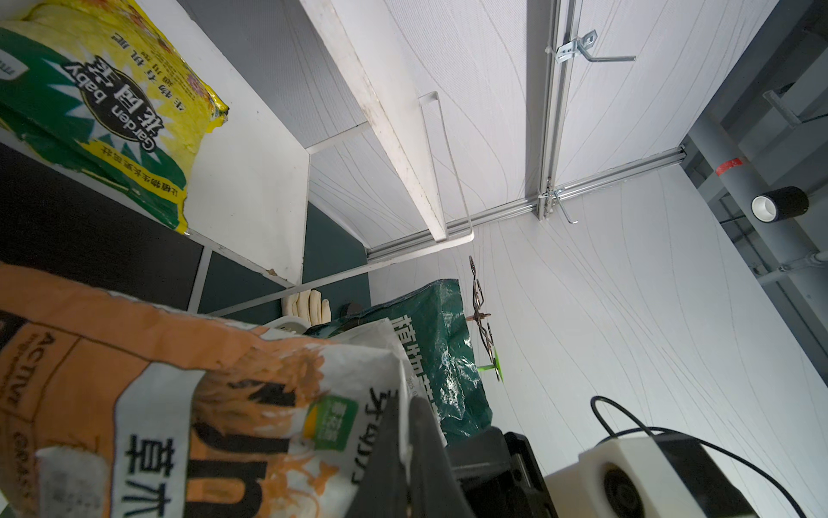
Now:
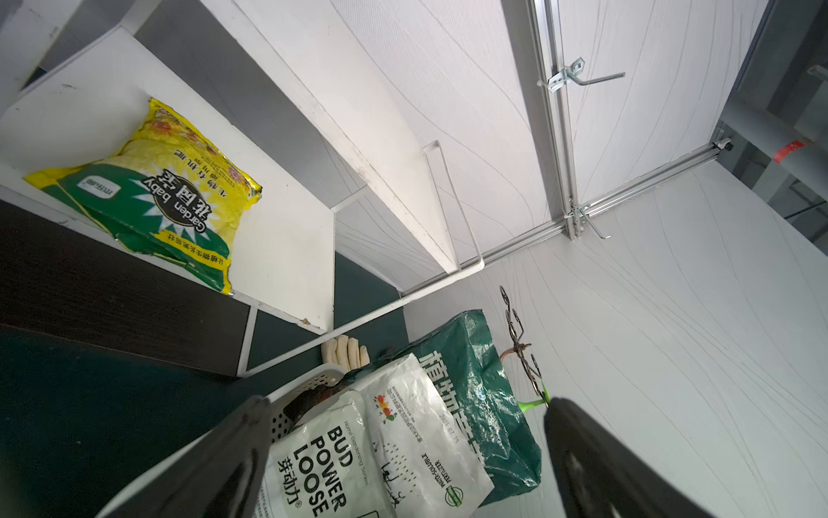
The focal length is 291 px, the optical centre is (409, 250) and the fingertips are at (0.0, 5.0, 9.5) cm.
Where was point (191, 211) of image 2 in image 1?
[136, 121]
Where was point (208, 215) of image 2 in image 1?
[158, 130]
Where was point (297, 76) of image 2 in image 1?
out of view
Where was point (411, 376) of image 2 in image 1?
[383, 339]
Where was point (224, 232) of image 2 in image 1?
[180, 155]
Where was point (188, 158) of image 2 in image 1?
[132, 48]
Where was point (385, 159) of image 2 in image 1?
[391, 99]
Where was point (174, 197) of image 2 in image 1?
[111, 98]
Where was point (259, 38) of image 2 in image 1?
out of view
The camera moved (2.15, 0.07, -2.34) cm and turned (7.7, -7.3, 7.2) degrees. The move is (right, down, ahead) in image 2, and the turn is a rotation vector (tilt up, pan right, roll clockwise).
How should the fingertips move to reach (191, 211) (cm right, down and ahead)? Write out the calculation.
Same point in image 1: (136, 121)
Lens distortion: small
Without the rotation = (136, 121) rotated by (-7.7, 7.3, -7.2) degrees = (198, 203)
Disparity in y = 203 - 211 = -8 px, too small to triangulate
Depth by eye ≈ 21.6 cm
Right of the camera ≈ -16.2 cm
Down from the camera ≈ -2.7 cm
From the fingertips = (right, down, depth) - fingertips = (-16.2, -2.7, 21.6) - (0.0, 5.0, 9.5) = (-16.2, -7.7, 12.1) cm
Between the fingers? no
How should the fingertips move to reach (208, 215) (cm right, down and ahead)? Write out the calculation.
Same point in image 1: (158, 130)
Lens distortion: small
Without the rotation = (158, 130) rotated by (-7.7, 7.3, -7.2) degrees = (215, 208)
Disparity in x = 215 - 208 = 7 px, too small to triangulate
Depth by eye ≈ 22.6 cm
Right of the camera = (x - centre x) · depth / focal length = (208 - 409) · 22.6 / 291 = -15.6 cm
Down from the camera = (y - centre y) · depth / focal length = (215 - 250) · 22.6 / 291 = -2.7 cm
From the fingertips = (right, down, depth) - fingertips = (-15.6, -2.7, 22.6) - (0.0, 5.0, 9.5) = (-15.6, -7.7, 13.1) cm
Between the fingers? no
